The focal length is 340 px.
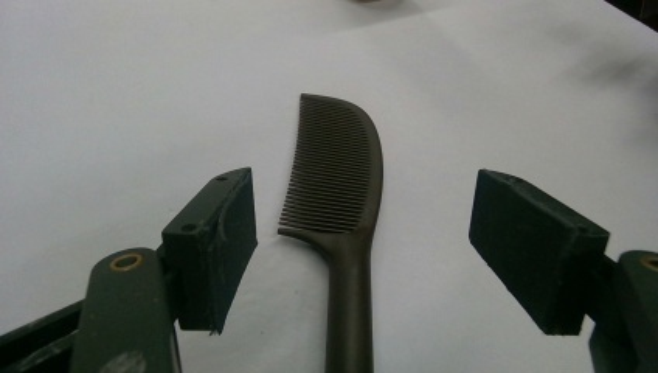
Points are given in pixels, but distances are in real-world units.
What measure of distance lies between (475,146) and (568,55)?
227 mm

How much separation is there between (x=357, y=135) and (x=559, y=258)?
0.146m

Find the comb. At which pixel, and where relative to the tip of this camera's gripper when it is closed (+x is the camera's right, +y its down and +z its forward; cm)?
[342, 167], offset (-0.2, -1.7, 7.6)

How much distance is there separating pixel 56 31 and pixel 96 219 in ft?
0.442

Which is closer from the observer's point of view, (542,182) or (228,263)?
(228,263)

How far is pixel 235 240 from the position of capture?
85 millimetres

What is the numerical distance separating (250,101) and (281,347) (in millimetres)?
140

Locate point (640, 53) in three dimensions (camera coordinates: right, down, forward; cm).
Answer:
(37.4, -15.8, 40.0)

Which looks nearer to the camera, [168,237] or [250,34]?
[168,237]

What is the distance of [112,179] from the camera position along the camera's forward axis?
15.8 cm

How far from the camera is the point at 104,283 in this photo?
6.1 cm

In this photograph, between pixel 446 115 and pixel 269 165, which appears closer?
pixel 269 165

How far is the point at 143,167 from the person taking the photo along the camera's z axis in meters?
0.165

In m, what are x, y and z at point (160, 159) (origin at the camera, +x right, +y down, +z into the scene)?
(-0.085, -0.013, 0.170)

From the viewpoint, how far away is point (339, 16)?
0.288 m

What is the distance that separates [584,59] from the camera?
1.178ft

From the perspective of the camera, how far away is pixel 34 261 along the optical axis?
13.1 centimetres

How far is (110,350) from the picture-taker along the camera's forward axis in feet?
0.154
